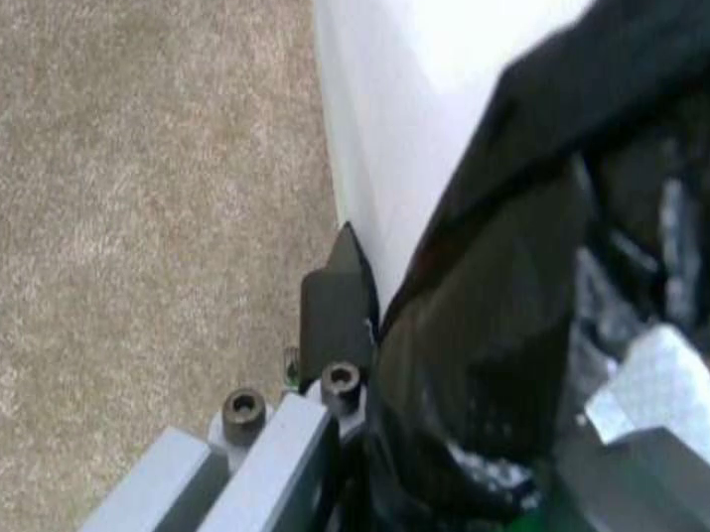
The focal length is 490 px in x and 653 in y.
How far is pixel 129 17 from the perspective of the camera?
0.314 metres

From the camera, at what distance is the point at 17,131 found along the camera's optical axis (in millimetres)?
272

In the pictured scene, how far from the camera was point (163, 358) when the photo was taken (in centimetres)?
32.6

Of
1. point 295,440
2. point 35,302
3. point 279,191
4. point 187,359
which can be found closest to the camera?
point 295,440

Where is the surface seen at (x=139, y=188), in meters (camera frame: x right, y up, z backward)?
(-0.146, 0.040, -0.319)

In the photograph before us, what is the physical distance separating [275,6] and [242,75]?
56mm

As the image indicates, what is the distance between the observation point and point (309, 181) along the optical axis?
41.1cm

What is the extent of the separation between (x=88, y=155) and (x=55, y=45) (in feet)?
0.174

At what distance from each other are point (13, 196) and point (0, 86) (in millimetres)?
48

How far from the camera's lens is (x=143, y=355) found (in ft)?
1.041

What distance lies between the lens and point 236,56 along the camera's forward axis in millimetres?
367

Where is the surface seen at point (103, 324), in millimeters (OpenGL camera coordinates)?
(-161, -28, -302)

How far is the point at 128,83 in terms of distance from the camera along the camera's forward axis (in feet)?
1.032

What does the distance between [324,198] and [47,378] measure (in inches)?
9.14

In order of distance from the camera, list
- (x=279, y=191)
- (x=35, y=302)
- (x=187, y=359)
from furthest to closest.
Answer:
1. (x=279, y=191)
2. (x=187, y=359)
3. (x=35, y=302)

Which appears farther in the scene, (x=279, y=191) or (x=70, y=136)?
(x=279, y=191)

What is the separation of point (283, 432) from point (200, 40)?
1.047ft

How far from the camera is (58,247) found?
28.6 centimetres

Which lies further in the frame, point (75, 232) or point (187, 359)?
point (187, 359)

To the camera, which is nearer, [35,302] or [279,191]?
[35,302]

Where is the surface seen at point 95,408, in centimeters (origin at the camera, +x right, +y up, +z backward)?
(-16.4, -6.8, -29.7)

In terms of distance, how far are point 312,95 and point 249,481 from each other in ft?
1.203

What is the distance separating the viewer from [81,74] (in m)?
0.296
